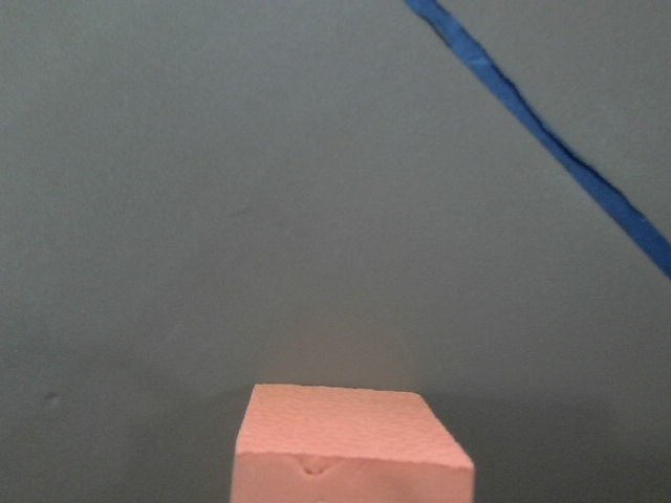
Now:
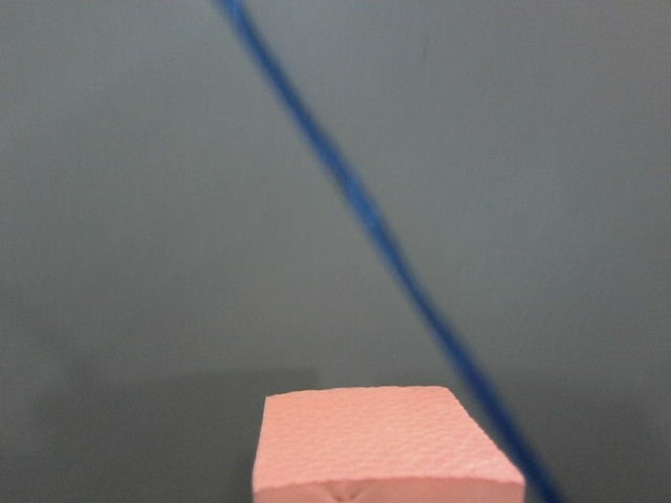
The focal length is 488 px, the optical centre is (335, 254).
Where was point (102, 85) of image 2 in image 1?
out of view
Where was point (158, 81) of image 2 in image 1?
out of view
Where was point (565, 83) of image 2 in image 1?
out of view
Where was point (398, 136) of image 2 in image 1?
out of view
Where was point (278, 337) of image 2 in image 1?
[397, 225]
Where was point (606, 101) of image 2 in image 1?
out of view
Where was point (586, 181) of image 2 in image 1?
out of view
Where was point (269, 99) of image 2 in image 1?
out of view
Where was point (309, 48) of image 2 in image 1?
out of view
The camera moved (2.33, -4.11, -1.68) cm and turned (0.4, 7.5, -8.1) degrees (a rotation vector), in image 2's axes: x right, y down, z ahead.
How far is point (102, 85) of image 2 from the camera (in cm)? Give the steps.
In image 1: out of view, so can't triangulate
Depth ≈ 18.2 cm
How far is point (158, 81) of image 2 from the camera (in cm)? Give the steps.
In image 1: out of view, so can't triangulate
Depth ≈ 18.6 cm
